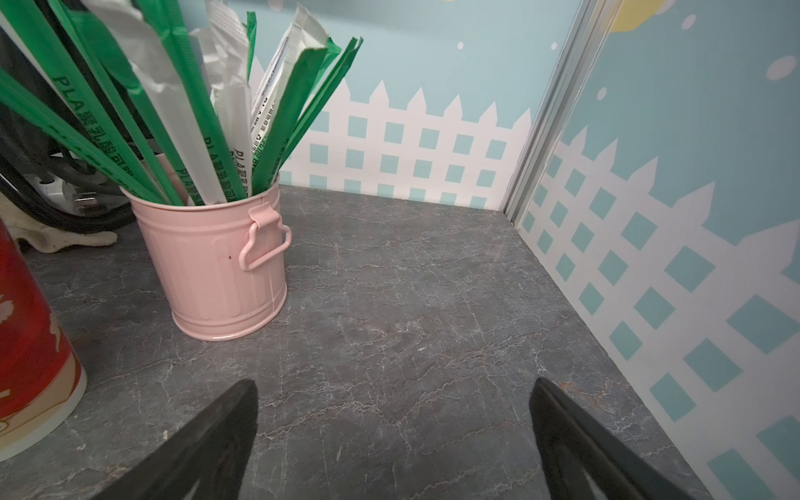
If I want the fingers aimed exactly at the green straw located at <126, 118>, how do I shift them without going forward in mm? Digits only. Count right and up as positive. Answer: (-148, +76)
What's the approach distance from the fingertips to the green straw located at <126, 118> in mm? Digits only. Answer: 102
